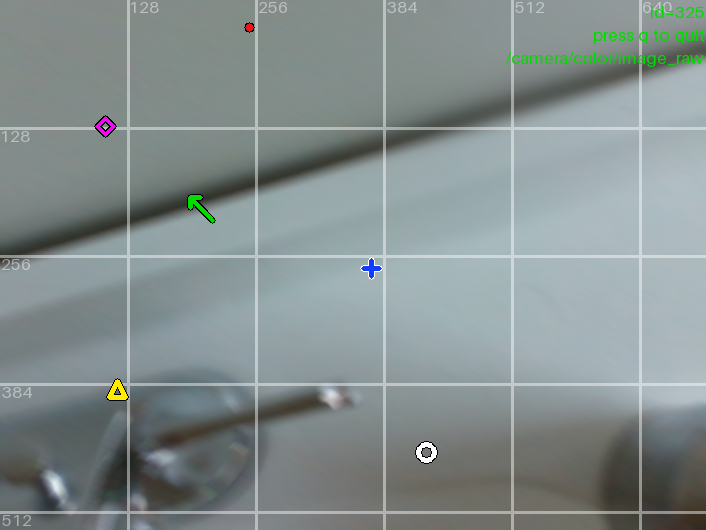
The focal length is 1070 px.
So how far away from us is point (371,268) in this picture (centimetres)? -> about 37.2 cm
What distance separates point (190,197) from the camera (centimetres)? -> about 33.8 cm
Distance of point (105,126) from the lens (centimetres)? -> about 27.7 cm
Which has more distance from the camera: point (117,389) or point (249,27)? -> point (117,389)
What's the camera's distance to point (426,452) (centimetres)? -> about 37.1 cm
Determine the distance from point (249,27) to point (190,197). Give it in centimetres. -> about 10.0 cm
